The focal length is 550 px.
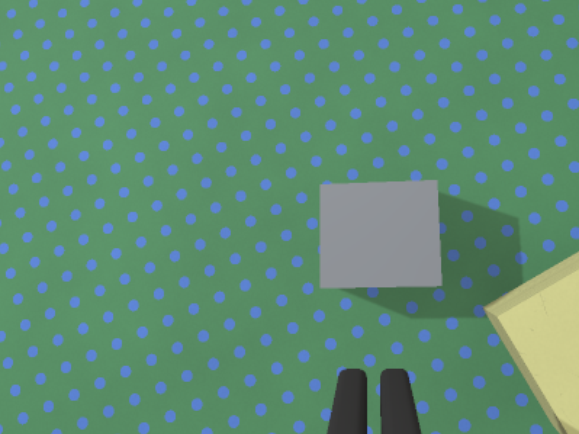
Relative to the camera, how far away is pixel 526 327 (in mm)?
132

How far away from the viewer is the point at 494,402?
6.64 inches

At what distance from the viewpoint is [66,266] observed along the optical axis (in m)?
0.21

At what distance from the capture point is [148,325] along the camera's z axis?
0.658ft

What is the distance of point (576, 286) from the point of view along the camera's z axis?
0.425 feet

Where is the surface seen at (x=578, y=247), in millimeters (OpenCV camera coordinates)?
(93, 10, 166)

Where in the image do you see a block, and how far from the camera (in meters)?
(380,234), 0.161 meters

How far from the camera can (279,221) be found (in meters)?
0.19

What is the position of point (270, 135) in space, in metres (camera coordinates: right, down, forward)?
(-0.006, -0.029, 0.197)

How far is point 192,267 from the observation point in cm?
19.9

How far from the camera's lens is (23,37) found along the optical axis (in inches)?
8.94
